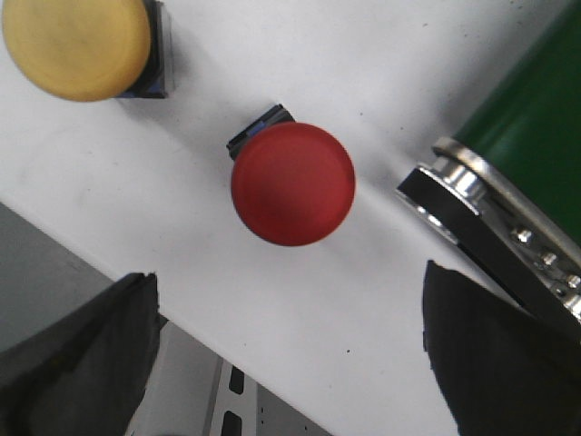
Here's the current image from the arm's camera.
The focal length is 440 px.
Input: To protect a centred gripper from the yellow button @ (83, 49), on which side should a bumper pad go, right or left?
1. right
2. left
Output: 2
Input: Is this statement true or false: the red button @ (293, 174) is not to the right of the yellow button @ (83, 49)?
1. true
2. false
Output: 2
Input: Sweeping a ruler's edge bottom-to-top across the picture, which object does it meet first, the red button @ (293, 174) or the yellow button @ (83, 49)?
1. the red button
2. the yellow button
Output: 1
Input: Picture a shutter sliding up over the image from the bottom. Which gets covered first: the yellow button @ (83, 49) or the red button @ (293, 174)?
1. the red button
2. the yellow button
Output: 1
